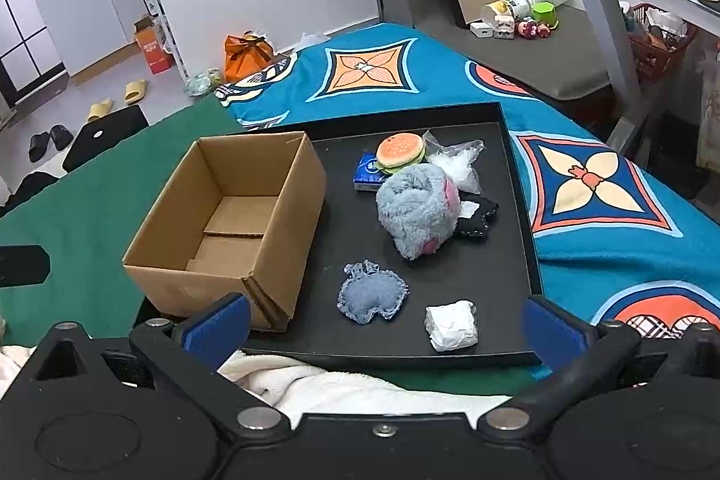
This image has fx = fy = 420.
Of the two, the white crumpled wad and the empty cardboard box, which is closest to the camera?
The white crumpled wad
I'd like to know the width of the small blue denim pouch.
Around 2.4in
Tell me which of the blue tissue pack and the black tray sits nearer to the lens.
The black tray
Measure the burger plush at pixel x=399, y=153 to the black tray at pixel x=520, y=230, straight line.
Around 6.2in
Next: the small blue denim pouch or the burger plush, which is closer to the camera?
The small blue denim pouch
